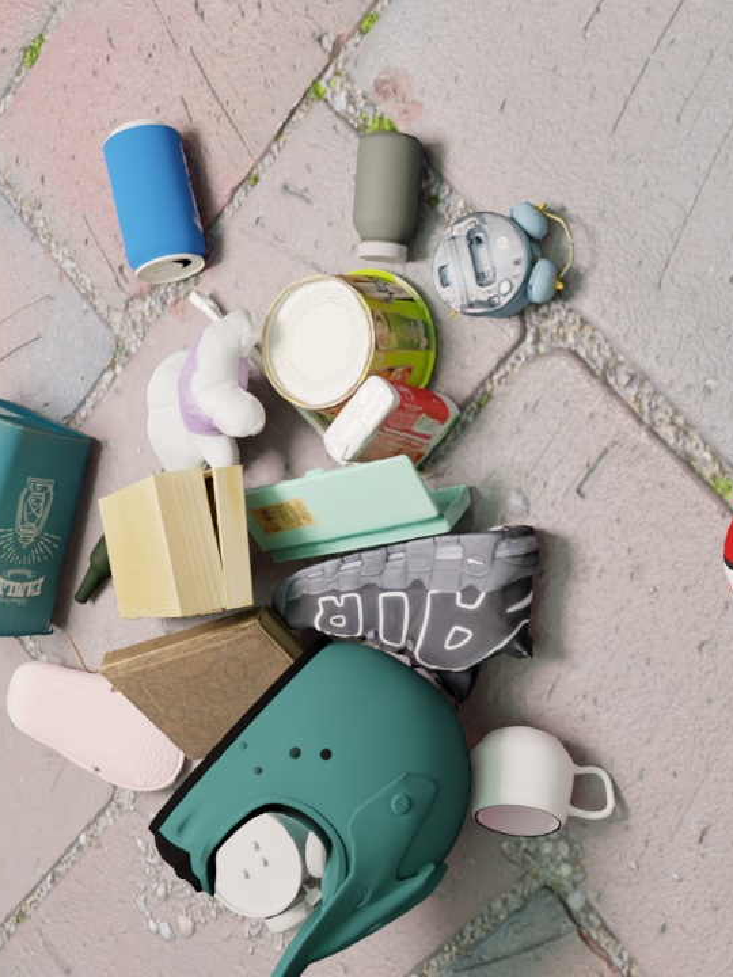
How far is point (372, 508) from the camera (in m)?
1.06
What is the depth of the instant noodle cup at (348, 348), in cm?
111.6
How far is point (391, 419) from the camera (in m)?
1.06
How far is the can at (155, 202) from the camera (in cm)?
124.0
